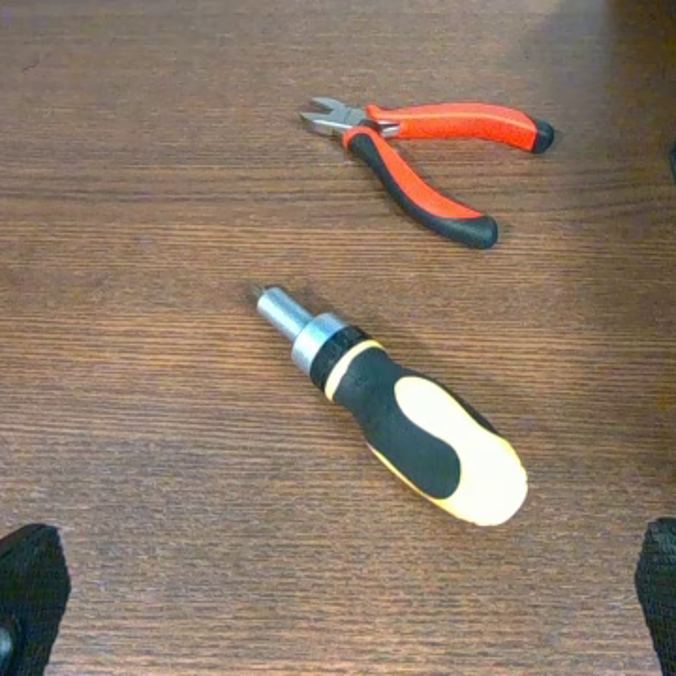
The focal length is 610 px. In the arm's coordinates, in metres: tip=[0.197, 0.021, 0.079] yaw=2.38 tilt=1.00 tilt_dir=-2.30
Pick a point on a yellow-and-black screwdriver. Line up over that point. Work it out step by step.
Yellow-and-black screwdriver: pixel (436, 442)
Going straight down, the gripper lands at: (363, 625)
Error right in the image ≈ 0.021 m
Error up in the image ≈ 0.045 m
Image right, in the arm's axes = (cos(yaw), sin(yaw)) = (cos(2.38), sin(2.38)) = (-0.724, 0.690)
Image up, in the arm's axes = (-sin(yaw), cos(yaw)) = (-0.690, -0.724)
Move = error right × image right + error up × image up = 0.021 × (-0.724, 0.690) + 0.045 × (-0.690, -0.724) = (-0.046, -0.018) m
Target = tip + move = (0.197, 0.021) + (-0.046, -0.018) = (0.151, 0.003) m
Length of the move = √((-0.046)² + (-0.018)²) = 0.049 m
Lined up already (within 0.02 m)? 0.049 ≥ 0.02, so no
